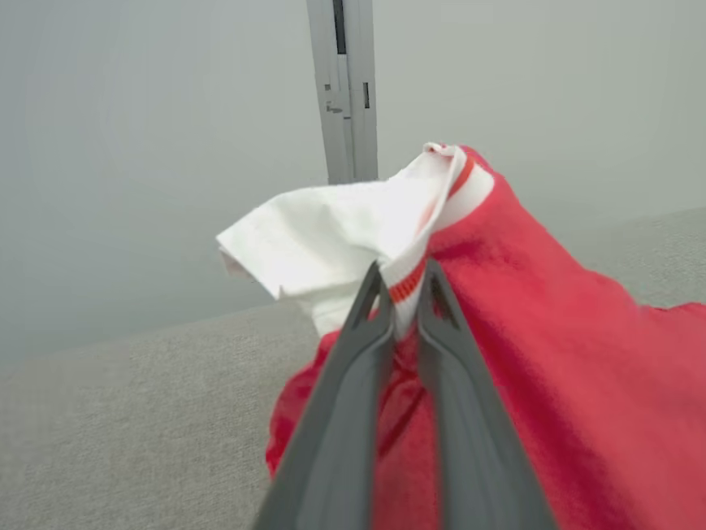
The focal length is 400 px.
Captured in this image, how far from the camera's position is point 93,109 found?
481 millimetres

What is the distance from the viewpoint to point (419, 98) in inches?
22.21

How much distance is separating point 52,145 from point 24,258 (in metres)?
0.169

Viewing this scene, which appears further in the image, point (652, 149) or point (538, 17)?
point (652, 149)

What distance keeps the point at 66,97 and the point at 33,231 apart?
0.187 m

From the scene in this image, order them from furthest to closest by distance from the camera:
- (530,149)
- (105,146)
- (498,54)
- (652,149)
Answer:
(652,149) → (530,149) → (498,54) → (105,146)

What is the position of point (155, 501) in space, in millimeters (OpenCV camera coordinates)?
(-106, 128, 223)

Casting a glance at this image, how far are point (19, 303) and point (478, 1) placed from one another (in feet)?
2.526

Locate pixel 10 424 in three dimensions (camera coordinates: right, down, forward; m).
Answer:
(-0.230, 0.108, 0.279)

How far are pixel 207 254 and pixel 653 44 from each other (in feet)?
2.656

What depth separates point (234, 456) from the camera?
0.240 metres

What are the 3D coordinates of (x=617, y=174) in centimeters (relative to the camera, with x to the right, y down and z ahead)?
(52.3, -17.9, 73.0)

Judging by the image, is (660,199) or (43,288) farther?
(660,199)

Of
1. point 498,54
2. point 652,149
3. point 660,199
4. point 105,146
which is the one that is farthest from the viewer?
point 660,199

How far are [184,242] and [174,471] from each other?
0.416m

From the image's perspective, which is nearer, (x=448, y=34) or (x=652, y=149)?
(x=448, y=34)

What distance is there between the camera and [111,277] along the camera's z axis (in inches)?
23.60

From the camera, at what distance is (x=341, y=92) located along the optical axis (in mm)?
538

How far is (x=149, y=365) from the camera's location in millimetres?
317

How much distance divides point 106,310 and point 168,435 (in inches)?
17.73

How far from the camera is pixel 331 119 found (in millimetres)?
555

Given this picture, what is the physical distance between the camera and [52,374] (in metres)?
0.319

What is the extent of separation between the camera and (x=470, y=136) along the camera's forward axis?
0.613m
